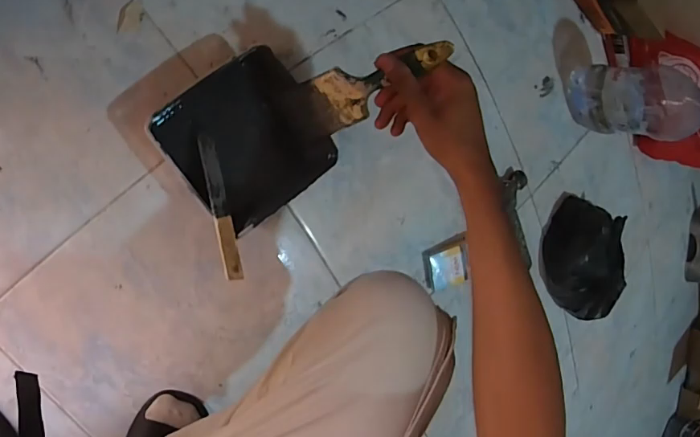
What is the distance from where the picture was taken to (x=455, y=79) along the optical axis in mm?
444

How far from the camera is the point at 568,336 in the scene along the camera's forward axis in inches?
38.76

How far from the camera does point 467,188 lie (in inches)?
17.21

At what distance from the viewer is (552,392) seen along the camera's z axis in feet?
1.203

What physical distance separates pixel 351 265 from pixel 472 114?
1.063ft

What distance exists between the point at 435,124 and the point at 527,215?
0.483 meters

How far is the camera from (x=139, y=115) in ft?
1.728

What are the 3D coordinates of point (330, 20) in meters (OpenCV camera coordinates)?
(-0.011, -0.262, 0.628)

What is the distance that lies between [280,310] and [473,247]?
1.023 feet

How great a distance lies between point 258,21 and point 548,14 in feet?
1.872

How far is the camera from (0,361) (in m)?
0.468

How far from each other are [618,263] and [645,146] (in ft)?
1.141

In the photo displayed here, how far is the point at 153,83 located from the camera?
1.740 feet

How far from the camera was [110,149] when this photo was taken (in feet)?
1.687

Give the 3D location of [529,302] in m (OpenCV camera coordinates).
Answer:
(0.155, 0.062, 0.398)

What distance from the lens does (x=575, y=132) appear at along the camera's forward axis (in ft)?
2.958

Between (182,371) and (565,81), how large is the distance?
0.848 m

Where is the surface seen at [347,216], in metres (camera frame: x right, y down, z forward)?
(-0.003, -0.003, 0.682)
